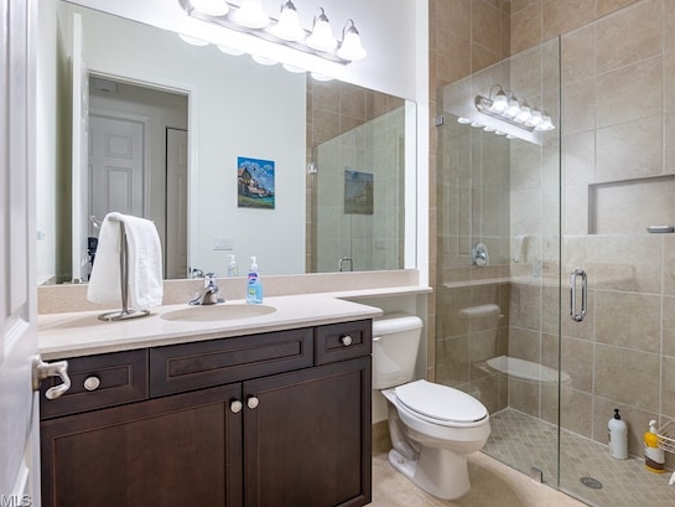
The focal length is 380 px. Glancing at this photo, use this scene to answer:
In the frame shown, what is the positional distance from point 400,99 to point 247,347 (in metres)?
1.77

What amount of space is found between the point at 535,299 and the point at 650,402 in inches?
28.6

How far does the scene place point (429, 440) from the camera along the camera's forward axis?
1.66m

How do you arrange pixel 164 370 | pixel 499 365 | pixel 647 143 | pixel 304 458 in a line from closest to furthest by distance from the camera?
pixel 164 370 → pixel 304 458 → pixel 647 143 → pixel 499 365

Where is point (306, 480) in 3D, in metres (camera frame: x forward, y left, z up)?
(1.39, 0.11, -0.83)

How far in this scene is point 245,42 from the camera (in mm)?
1773

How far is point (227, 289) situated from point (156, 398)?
684 millimetres

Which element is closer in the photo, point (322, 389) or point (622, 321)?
point (322, 389)

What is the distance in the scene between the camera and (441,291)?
2.32 metres

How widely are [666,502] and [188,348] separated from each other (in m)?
2.12

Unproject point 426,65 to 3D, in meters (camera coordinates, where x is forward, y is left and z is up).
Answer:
(2.28, -0.54, 1.14)

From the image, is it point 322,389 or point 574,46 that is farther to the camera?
point 574,46

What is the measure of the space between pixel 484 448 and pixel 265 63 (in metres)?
2.36

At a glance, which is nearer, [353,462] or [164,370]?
[164,370]

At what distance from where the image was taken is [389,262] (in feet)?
7.54

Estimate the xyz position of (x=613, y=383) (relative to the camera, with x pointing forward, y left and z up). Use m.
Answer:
(2.08, -1.53, -0.72)

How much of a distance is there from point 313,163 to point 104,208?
1.02 meters

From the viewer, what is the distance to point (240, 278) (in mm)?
1785

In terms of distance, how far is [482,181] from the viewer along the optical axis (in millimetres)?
2361

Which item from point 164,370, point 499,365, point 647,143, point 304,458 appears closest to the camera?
point 164,370

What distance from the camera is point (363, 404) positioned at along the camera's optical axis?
1526mm

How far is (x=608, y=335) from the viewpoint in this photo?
211 centimetres

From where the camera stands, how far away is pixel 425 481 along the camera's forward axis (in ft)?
5.88
